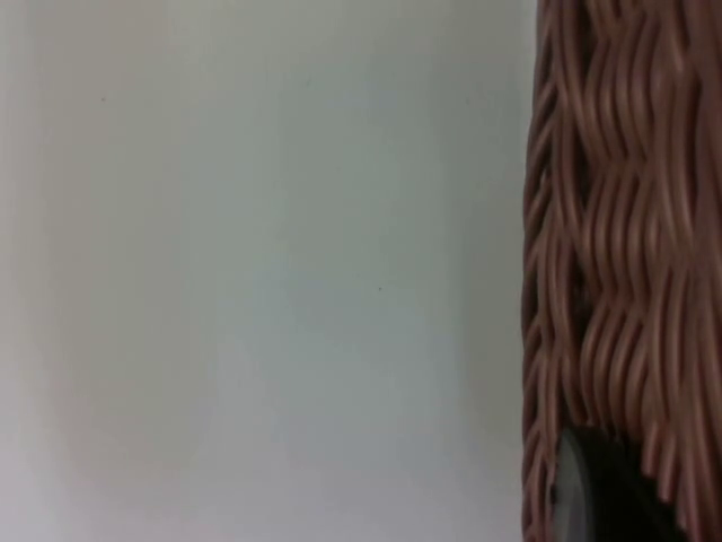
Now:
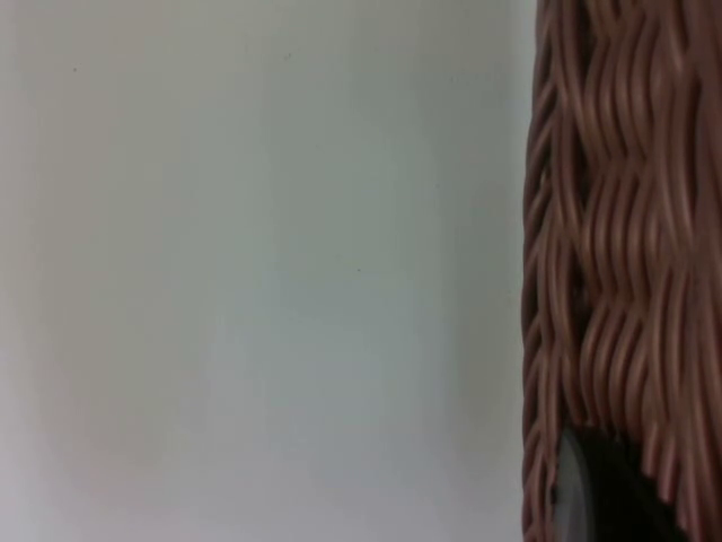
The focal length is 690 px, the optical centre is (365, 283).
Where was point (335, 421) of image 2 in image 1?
[357, 439]
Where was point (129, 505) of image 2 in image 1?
[155, 524]
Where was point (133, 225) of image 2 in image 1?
[158, 248]
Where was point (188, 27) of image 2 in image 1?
[210, 54]
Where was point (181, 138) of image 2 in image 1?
[203, 162]
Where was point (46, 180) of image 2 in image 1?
[74, 205]
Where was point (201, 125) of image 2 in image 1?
[223, 149]
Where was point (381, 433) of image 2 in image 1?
[403, 450]
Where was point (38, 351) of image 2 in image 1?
[67, 373]
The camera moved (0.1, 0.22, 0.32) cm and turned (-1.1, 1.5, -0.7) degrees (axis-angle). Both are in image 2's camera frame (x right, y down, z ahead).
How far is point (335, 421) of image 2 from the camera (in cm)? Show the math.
Same point in image 1: (357, 439)
Lens distortion: small
Without the rotation = (357, 439) rotated by (1.1, -1.5, 0.7) degrees = (337, 425)
Disparity in y = 425 - 421 = 4 px, too small to triangulate
Estimated depth ≈ 30.2 cm
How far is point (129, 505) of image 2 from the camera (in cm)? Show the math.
Same point in image 1: (155, 524)
Lens distortion: small
Without the rotation = (155, 524) rotated by (1.1, -1.5, 0.7) degrees = (134, 508)
Disparity in x = 134 - 129 = 5 px, too small to triangulate
Estimated depth ≈ 26.4 cm
